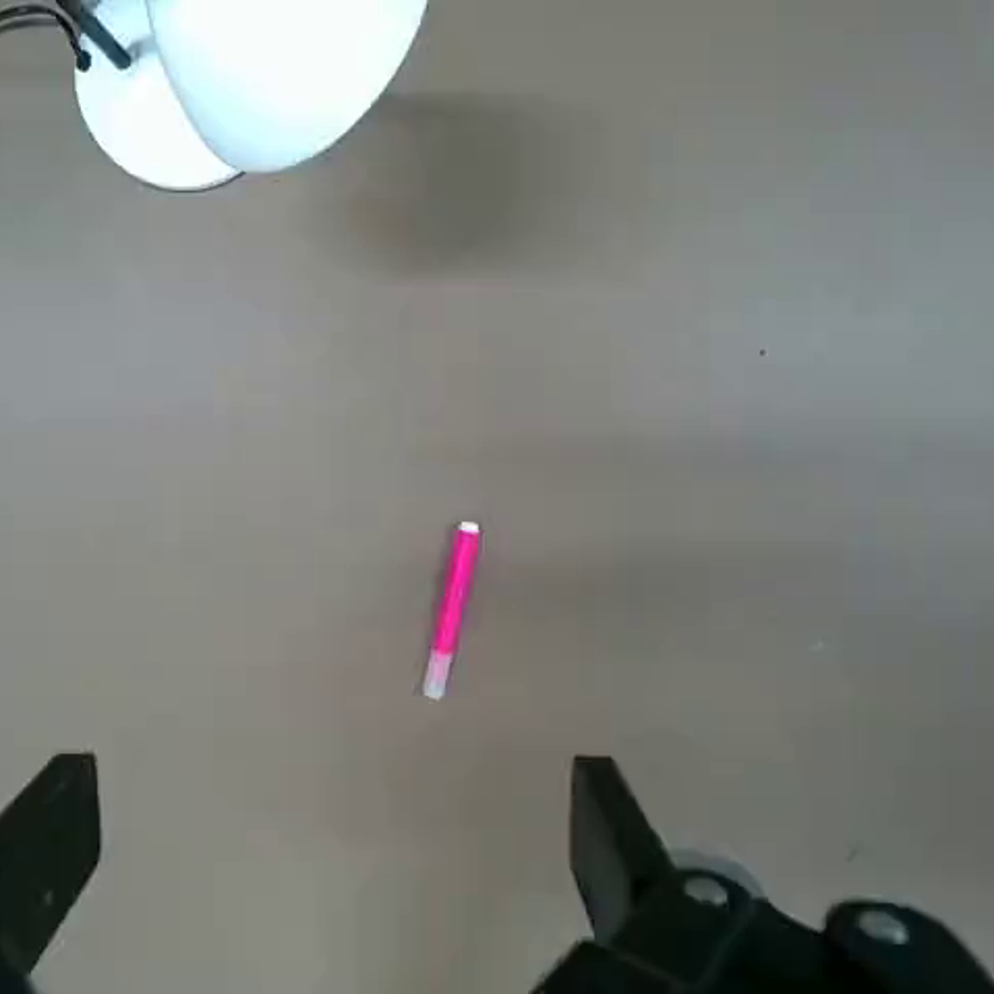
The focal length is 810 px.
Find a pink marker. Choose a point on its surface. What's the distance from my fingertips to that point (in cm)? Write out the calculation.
Where the fingertips would meet: at (340, 769), depth ≈ 15.6 cm
Pink marker: at (469, 533), depth ≈ 57.6 cm
Forward = object depth - fingertip depth = 57.6 - 15.6 = 42.0 cm
Right of the fingertips ≈ 7.0 cm
Down from the fingertips ≈ -3.3 cm
Straight-line distance = √(forward² + right² + down²) = √(42.0² + 7.0² + (-3.3)²) = 42.7 cm
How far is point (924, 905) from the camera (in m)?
0.629
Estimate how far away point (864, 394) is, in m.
0.575
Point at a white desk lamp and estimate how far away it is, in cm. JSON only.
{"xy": [235, 88], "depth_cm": 28.2}
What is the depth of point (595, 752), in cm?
60.8
